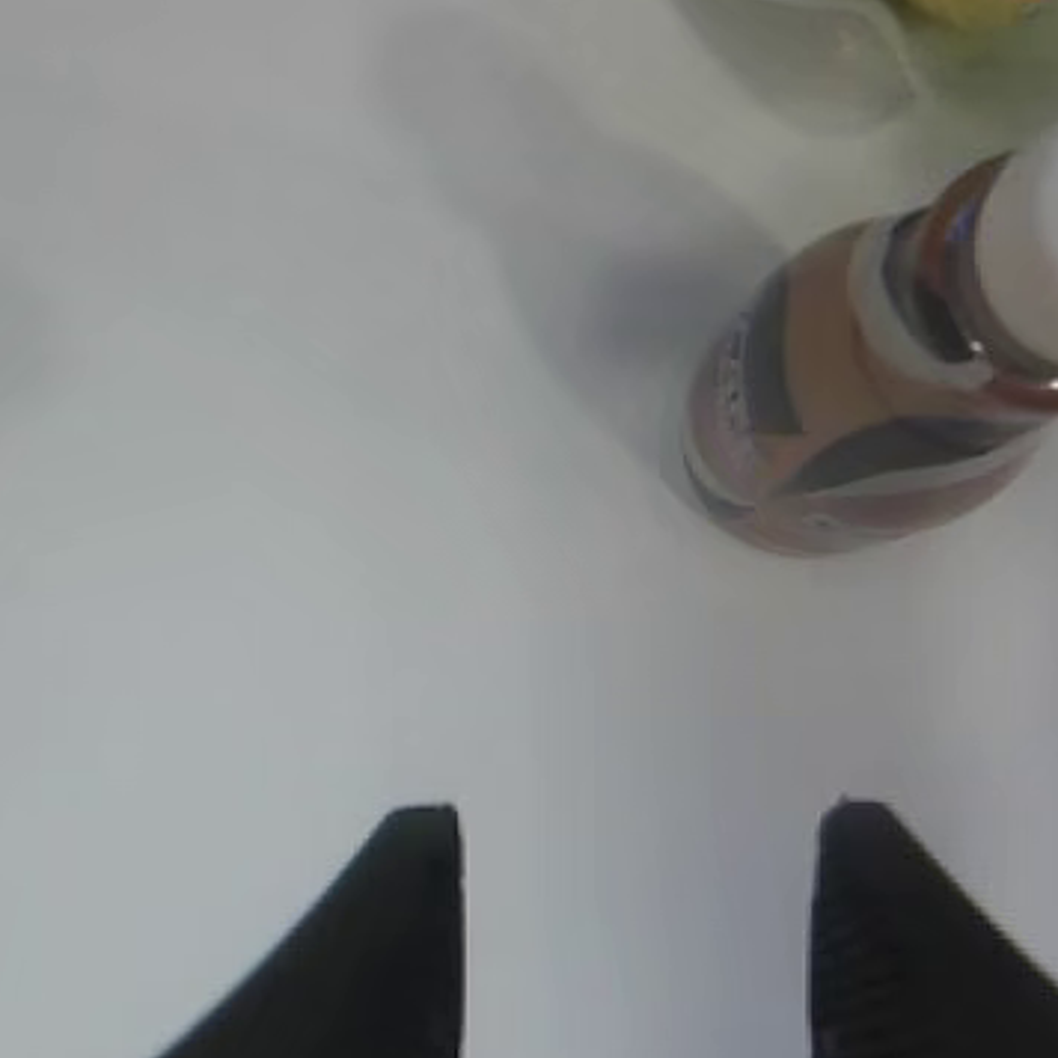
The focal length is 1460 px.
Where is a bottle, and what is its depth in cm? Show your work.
Position in the image: (893, 378)
Edges: (912, 213), (1032, 452)
Size in pixels = √((1032 - 912)² + (452 - 213)²) = 267 px
True size ≈ 4.5 cm
Depth = focal length × true size / size in pixels = 1460 × 4.5 / 267 = 24.6 cm
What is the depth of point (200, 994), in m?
0.311
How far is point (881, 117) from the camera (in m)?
0.360
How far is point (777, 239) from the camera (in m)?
0.352
